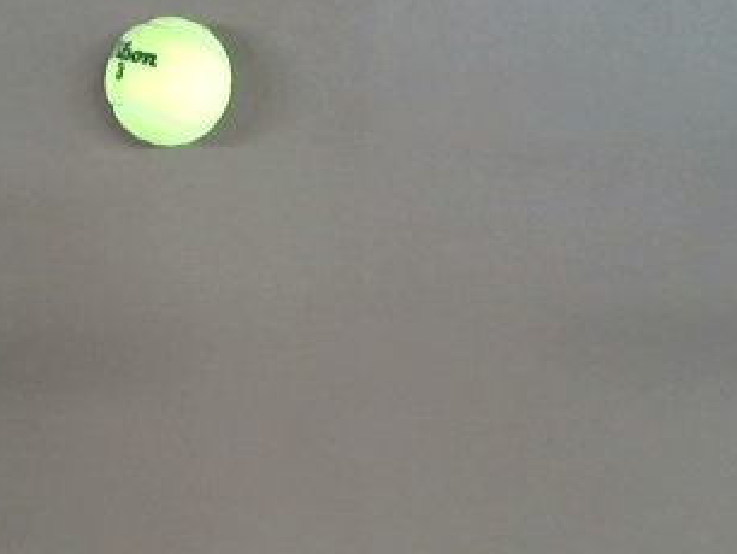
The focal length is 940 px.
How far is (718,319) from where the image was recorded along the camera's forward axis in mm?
608

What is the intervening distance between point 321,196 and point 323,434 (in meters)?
0.151

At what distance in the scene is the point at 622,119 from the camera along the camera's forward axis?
568 millimetres

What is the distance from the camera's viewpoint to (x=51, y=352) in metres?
0.555

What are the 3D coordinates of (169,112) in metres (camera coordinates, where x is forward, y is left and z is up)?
(0.470, 0.103, 0.085)

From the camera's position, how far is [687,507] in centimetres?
63.8

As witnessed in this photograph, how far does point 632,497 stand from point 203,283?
1.007 feet

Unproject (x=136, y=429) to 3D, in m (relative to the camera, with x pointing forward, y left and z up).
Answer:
(0.574, 0.146, -0.096)

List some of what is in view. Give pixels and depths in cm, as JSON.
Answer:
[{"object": "tennis ball", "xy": [167, 83], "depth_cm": 46.3}]

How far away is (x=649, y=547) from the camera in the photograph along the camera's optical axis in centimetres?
64.2

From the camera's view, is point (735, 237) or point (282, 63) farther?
point (735, 237)

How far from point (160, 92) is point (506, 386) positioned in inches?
11.17

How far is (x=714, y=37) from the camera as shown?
56.3 centimetres

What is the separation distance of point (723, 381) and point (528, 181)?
180 millimetres

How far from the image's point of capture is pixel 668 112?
0.570 m

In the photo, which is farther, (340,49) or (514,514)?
(514,514)

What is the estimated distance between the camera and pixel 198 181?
1.777ft

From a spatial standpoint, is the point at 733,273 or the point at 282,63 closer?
the point at 282,63
